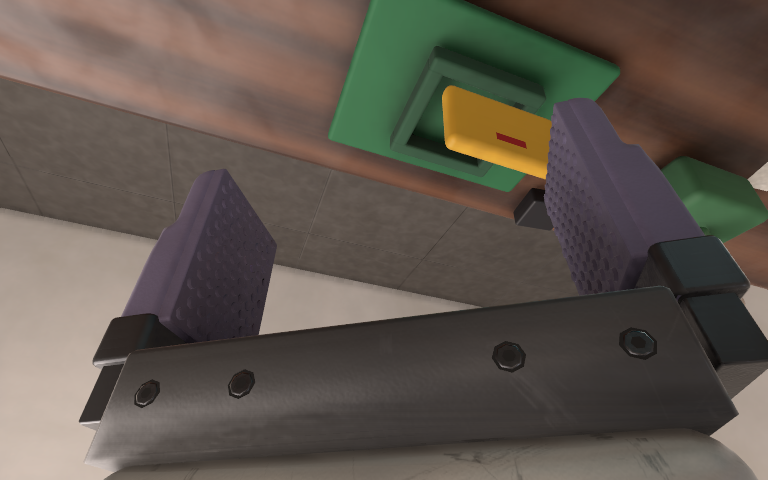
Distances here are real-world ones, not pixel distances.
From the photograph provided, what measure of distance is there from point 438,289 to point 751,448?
51.17 inches

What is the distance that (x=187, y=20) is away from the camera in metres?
0.205

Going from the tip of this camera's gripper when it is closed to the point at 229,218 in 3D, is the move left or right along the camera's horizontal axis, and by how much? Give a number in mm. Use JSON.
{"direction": "left", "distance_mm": 48}

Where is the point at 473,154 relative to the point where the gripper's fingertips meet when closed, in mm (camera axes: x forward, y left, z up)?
(32, -33, 16)

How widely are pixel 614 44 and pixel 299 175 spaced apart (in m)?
1.231

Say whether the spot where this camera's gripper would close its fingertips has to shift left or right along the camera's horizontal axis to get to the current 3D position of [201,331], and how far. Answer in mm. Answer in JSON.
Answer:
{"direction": "left", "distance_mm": 47}

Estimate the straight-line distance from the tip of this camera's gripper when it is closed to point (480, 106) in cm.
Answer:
6.9

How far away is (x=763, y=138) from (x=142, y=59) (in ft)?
1.201

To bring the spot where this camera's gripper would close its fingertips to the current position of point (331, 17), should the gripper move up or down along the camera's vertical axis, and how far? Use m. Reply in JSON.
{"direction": "up", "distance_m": 0.091}

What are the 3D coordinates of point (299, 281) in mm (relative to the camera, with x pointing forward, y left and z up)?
(1844, 380, -187)

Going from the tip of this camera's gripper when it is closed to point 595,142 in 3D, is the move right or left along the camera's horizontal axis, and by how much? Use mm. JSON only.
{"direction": "right", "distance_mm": 46}

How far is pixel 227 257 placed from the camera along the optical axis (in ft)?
0.385

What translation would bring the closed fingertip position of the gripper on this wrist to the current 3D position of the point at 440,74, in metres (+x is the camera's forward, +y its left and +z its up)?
(0.065, -0.024, 0.061)

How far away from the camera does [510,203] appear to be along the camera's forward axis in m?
0.310

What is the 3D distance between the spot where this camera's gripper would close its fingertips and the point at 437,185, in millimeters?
172

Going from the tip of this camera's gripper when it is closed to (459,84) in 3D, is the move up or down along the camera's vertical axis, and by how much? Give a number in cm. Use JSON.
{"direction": "up", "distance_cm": 6.4}

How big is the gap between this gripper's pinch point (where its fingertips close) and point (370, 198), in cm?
132.5

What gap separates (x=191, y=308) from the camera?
9.8cm

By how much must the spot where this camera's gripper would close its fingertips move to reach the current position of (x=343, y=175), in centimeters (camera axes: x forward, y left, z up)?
(122.7, 13.7, 19.6)

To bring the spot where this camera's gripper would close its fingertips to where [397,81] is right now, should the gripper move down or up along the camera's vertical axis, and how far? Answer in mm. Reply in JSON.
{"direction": "up", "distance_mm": 66}
